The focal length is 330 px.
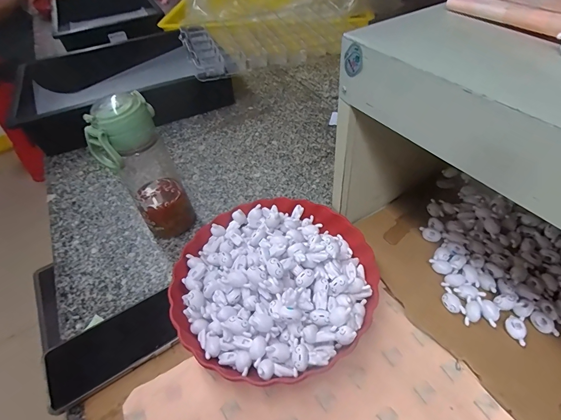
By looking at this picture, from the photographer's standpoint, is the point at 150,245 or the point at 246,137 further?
the point at 246,137

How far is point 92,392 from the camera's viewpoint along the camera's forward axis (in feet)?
1.197

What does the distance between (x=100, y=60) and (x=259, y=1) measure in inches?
23.56

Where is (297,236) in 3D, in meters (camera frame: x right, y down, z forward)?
(0.023, 0.033, 0.417)

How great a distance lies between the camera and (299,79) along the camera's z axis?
832 mm

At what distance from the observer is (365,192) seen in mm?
437

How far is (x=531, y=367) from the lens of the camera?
1.090 feet

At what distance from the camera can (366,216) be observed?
1.596ft

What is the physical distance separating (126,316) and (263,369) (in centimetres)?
19.8

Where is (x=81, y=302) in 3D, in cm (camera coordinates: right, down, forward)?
(-26.3, 12.3, 45.2)

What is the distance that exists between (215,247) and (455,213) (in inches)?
13.42

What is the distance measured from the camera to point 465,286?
1.269 ft

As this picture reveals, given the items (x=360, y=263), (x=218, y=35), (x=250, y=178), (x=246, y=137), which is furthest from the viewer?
(x=218, y=35)

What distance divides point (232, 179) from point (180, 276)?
0.770 ft

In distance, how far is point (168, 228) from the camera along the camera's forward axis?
0.490m

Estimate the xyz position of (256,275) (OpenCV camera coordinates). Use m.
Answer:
(-0.026, 0.072, 0.364)

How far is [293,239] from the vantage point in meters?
0.408

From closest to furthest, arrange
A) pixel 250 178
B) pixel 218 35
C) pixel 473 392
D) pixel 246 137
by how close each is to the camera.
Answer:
pixel 473 392 < pixel 250 178 < pixel 246 137 < pixel 218 35

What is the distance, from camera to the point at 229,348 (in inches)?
13.94

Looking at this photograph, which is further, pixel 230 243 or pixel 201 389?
pixel 230 243

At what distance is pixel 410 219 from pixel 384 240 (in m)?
0.058

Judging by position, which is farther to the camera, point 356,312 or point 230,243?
point 230,243

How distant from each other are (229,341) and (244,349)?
0.021m
